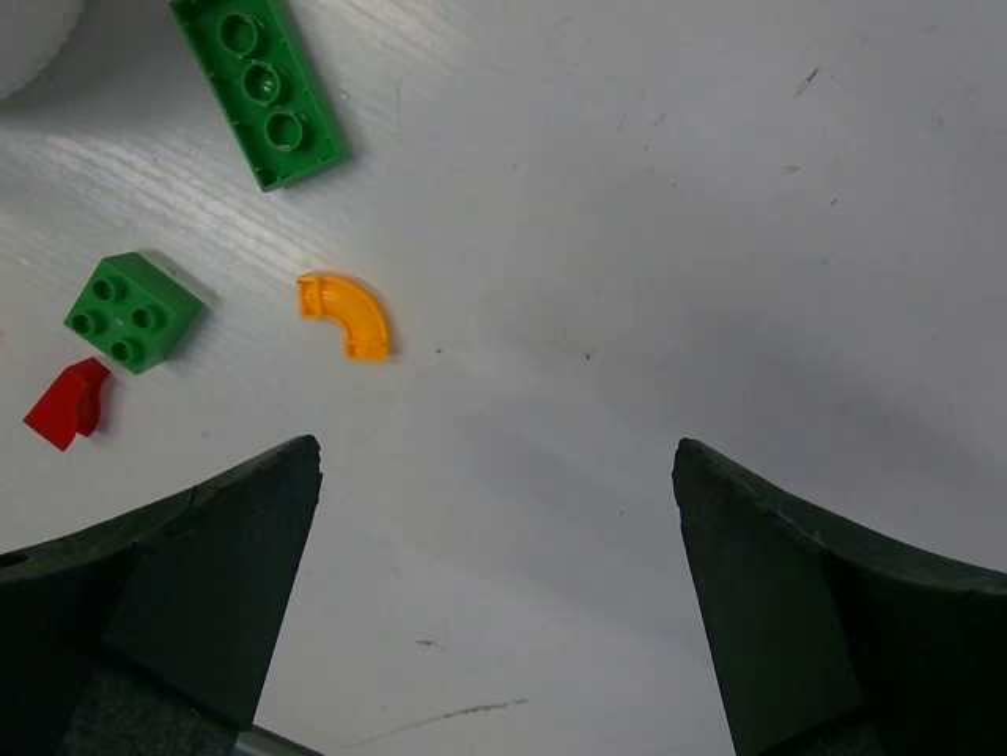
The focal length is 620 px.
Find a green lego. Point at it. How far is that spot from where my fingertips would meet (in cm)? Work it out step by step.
Where the fingertips would meet: at (494, 451), depth ≈ 14.9 cm
Green lego: at (254, 62), depth ≈ 20.6 cm
Ahead = object depth - fingertip depth = 20.6 - 14.9 = 5.7 cm
Right of the fingertips ≈ -8.3 cm
Down from the fingertips ≈ -12.3 cm
Total distance = √(ahead² + right² + down²) = √(5.7² + (-8.3)² + (-12.3)²) = 15.9 cm
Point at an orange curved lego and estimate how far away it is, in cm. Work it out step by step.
Location: (334, 298)
Edges: (305, 276), (389, 352)
Span in pixels = √((389 - 305)² + (352 - 276)²) = 113 px
Physical span ≈ 4.2 cm
Distance from the camera = focal length × physical span / span in pixels = 620 × 4.2 / 113 = 23.0 cm
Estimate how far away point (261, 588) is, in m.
0.117
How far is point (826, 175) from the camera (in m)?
0.221
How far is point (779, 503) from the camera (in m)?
0.100
